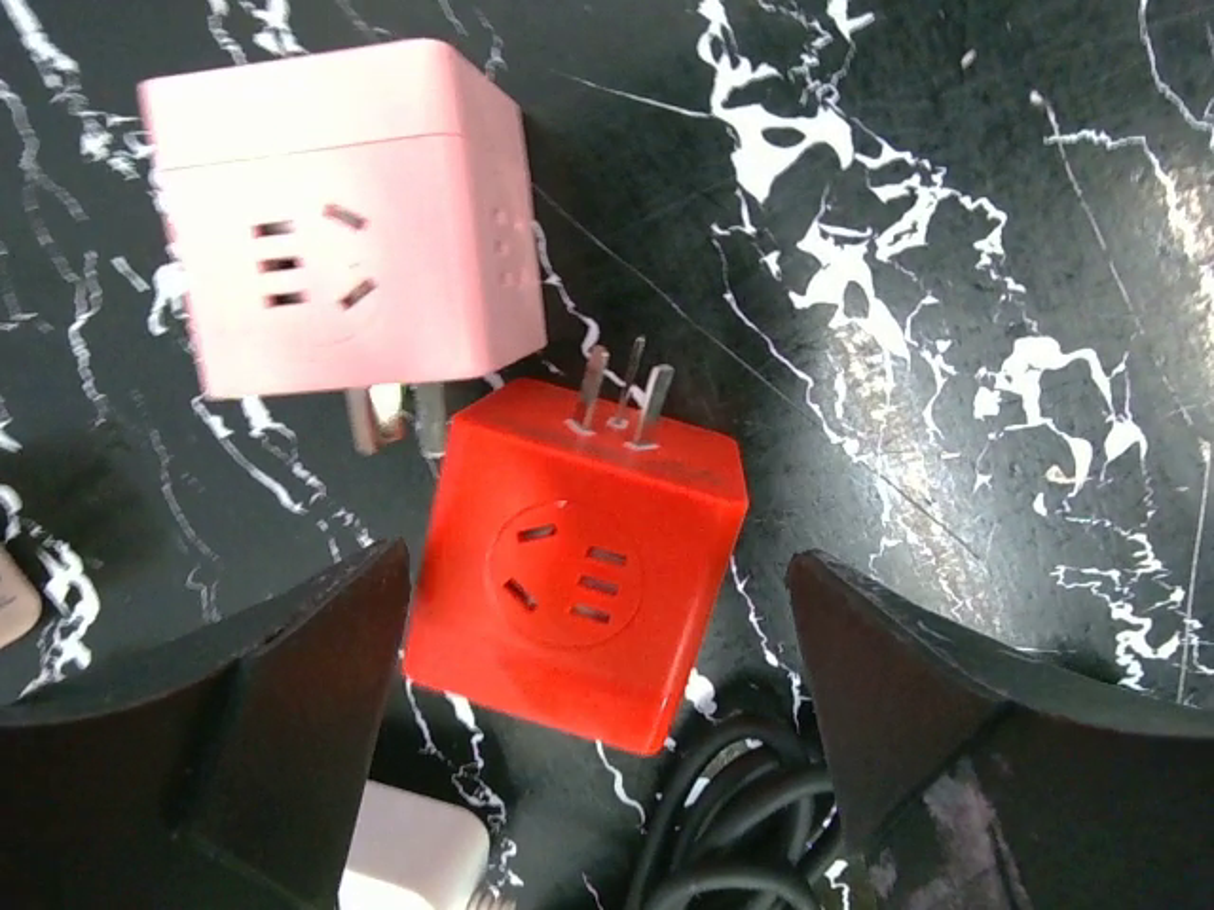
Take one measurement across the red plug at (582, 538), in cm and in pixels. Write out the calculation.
Physical size ≈ 5.7 cm
Edges: (437, 493), (719, 581)
Apparent size = √((719 − 437)² + (581 − 493)²) = 295 px
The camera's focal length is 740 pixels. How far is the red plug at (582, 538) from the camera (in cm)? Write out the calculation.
Depth = focal length × physical size ÷ apparent size = 740 × 5.7 ÷ 295 = 14.3 cm
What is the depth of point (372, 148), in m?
0.128
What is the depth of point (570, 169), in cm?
18.1
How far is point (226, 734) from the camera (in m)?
0.077
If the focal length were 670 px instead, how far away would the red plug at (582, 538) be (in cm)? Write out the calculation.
Depth = focal length × physical size ÷ apparent size = 670 × 5.7 ÷ 295 = 12.9 cm
